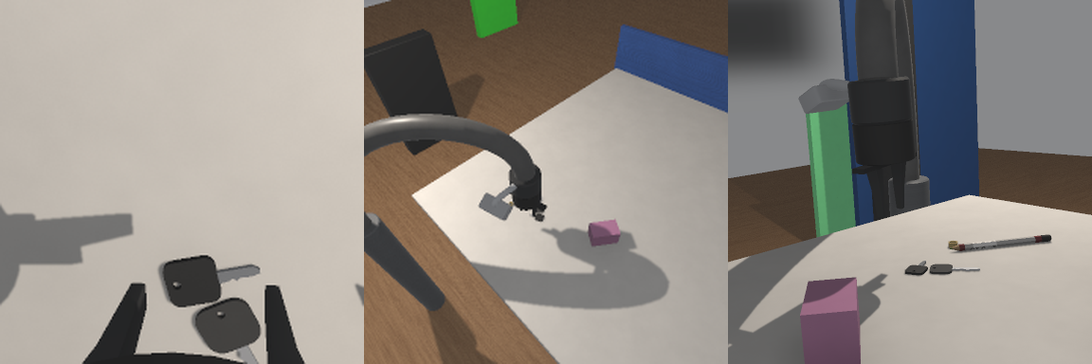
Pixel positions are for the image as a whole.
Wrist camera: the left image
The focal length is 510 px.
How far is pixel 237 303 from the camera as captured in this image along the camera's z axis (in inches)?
9.19

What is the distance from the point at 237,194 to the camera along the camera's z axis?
0.707ft

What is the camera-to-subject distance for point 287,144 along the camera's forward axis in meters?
0.21

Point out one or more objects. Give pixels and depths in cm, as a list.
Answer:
- key (201, 279): 23.0 cm

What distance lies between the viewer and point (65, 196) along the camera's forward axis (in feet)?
0.73

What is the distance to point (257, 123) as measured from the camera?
203 millimetres
